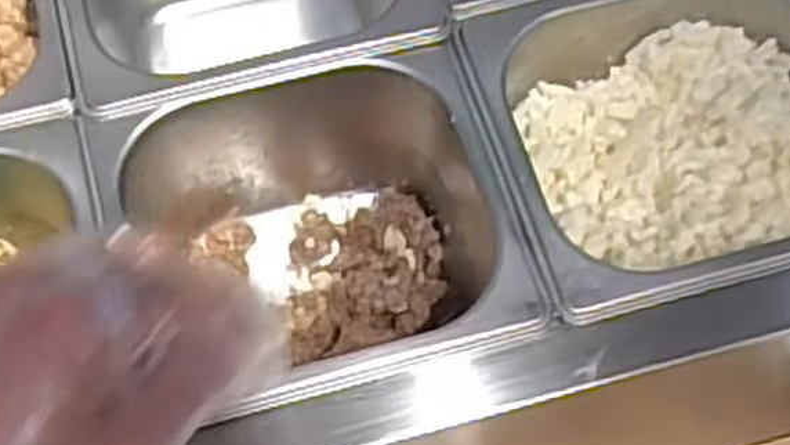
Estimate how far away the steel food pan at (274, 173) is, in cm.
50.6
